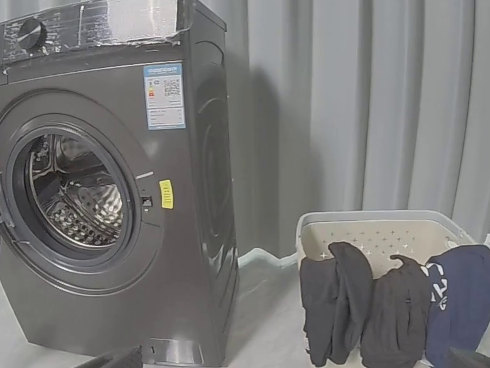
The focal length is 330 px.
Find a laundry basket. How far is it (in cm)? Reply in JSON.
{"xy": [421, 236], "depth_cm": 82.8}
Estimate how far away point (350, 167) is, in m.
1.125
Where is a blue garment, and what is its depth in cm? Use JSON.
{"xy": [463, 277], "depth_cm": 56.4}
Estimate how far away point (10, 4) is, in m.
0.867
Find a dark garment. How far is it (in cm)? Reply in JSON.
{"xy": [338, 284], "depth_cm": 55.9}
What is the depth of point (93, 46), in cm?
48.5
